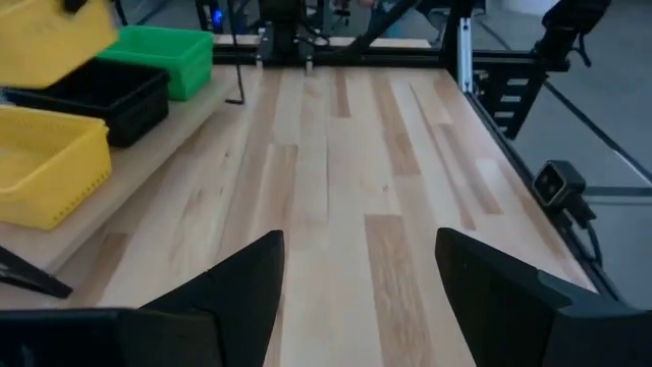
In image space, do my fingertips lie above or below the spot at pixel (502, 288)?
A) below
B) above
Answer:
B
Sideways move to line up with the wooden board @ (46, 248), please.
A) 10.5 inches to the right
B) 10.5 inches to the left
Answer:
B
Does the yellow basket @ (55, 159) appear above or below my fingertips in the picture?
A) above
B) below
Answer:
A
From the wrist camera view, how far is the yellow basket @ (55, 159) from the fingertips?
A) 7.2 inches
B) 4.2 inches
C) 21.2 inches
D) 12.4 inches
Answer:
D
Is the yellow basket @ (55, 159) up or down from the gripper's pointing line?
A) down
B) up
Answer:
A
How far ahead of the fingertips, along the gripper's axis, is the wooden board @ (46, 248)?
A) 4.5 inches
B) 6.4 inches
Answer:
B
